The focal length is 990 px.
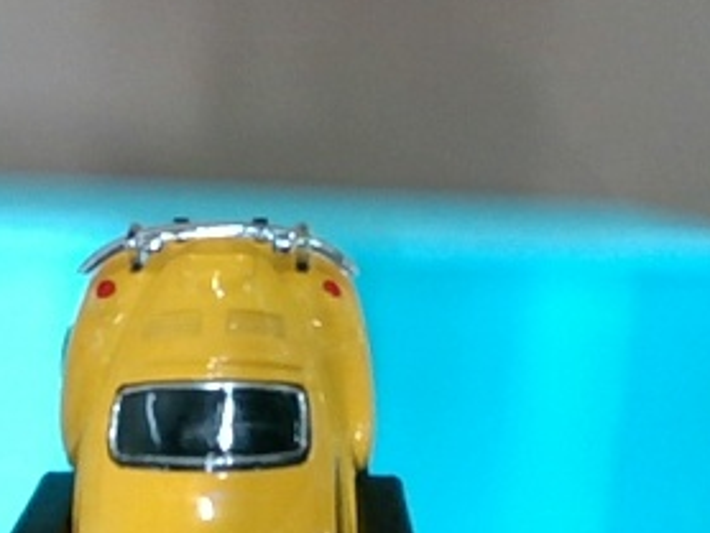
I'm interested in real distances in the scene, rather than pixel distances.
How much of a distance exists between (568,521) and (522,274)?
93mm

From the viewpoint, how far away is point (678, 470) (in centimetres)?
33.4

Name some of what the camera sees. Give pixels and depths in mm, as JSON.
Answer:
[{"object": "yellow beetle car", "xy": [213, 529], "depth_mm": 137}]

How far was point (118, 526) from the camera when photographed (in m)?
0.137

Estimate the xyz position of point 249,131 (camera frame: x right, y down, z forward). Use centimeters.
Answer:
(-3.3, -4.2, 30.0)

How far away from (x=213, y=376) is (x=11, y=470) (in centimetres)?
19.1

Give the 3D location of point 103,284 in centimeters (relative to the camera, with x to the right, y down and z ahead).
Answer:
(-4.0, 0.3, 15.5)

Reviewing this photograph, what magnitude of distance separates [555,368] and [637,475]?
0.046 meters

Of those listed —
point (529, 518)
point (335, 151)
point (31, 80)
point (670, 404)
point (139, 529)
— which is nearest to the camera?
point (139, 529)

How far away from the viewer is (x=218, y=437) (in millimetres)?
138

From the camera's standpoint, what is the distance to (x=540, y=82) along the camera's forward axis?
0.324 m

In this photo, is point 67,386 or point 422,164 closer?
point 67,386

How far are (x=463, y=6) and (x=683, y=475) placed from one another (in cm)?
16.5

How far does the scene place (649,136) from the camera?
1.117 feet

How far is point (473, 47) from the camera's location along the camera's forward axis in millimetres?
315

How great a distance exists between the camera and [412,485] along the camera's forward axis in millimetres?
342

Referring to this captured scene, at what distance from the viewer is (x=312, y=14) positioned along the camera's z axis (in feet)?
0.975

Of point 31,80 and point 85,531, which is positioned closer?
point 85,531
